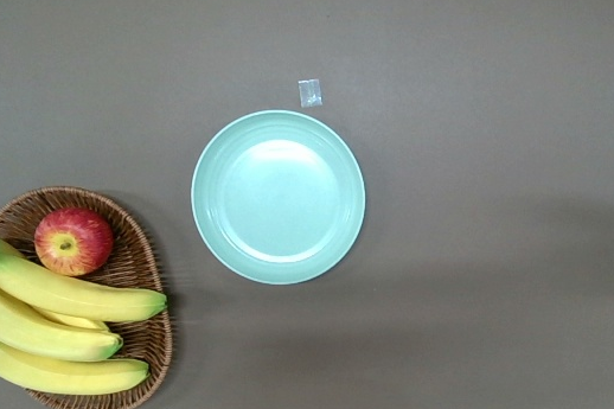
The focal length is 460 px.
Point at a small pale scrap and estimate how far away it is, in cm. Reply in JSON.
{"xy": [309, 94], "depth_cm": 52.8}
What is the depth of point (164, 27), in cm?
51.7
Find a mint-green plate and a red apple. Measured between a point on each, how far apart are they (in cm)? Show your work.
Mint-green plate: pixel (279, 184), depth ~ 53.8 cm
Red apple: pixel (72, 236), depth ~ 47.9 cm
Difference in the image plane ~ 21.8 cm
Depth difference = 53.8 - 47.9 = 5.9 cm
Straight-line distance = sqrt(difference in the image plane**2 + depth difference**2) = sqrt(21.8**2 + 5.9**2) = 22.6 cm
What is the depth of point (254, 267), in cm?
54.3
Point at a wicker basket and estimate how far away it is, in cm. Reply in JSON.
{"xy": [130, 266], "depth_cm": 54.4}
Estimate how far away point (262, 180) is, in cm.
53.7
